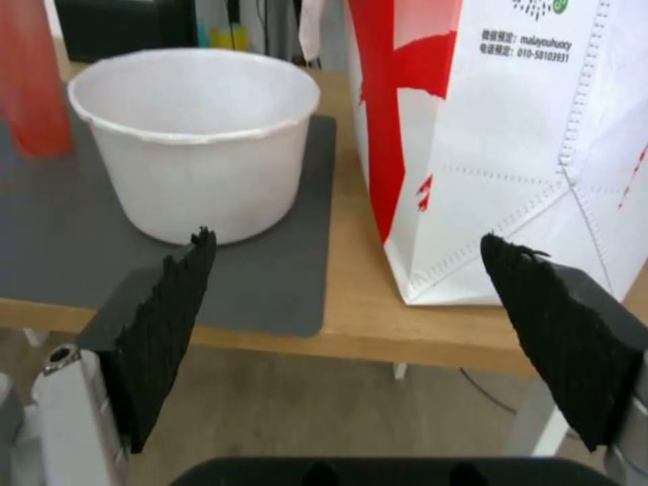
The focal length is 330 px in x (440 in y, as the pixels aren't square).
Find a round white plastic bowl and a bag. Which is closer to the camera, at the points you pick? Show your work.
Round white plastic bowl: pixel (212, 123), depth ≈ 44.3 cm
Bag: pixel (500, 110), depth ≈ 21.8 cm
Compare the depths: 21.8 < 44.3
Closer to the camera: bag
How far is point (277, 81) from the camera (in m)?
0.407
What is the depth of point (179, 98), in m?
0.417
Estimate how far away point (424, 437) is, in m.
1.130
